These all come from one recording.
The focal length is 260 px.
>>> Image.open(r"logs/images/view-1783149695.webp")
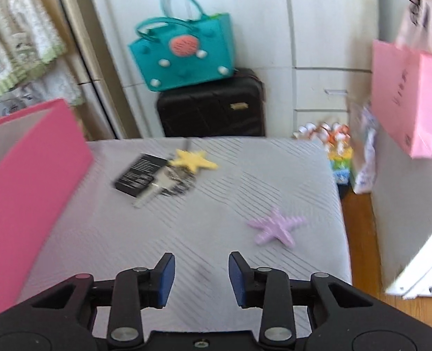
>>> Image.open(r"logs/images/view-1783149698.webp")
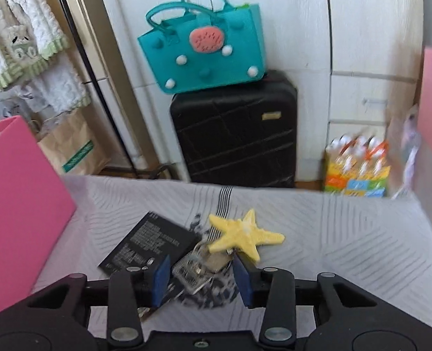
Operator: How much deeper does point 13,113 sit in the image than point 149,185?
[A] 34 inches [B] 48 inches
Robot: A
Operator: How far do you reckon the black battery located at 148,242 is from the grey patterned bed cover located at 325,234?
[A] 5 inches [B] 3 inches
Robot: A
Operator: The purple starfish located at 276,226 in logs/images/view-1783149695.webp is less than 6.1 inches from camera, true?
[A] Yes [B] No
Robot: B
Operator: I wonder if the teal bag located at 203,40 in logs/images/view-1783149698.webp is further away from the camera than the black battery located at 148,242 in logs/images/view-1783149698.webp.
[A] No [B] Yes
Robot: B
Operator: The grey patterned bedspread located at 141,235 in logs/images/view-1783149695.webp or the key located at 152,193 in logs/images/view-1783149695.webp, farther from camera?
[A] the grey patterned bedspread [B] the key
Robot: B
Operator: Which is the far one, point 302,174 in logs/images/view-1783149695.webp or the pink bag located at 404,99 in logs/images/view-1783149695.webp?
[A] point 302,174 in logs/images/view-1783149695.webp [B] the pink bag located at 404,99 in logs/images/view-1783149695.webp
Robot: B
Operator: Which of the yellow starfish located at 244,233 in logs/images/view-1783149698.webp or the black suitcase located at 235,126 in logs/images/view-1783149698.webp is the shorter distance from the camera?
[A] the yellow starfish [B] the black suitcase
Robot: A
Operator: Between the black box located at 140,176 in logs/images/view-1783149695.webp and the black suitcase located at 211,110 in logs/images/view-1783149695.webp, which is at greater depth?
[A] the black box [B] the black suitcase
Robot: B
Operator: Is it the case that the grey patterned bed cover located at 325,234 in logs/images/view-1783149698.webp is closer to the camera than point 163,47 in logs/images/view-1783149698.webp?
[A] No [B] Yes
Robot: B
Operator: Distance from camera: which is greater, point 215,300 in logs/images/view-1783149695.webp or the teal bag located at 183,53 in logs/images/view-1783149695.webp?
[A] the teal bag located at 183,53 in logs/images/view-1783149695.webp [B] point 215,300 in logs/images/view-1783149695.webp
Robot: A
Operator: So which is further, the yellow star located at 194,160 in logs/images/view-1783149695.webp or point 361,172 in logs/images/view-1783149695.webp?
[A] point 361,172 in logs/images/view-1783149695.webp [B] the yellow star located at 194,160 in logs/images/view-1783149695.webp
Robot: A
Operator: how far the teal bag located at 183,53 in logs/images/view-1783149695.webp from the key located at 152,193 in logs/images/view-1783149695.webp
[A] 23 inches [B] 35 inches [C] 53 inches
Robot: A
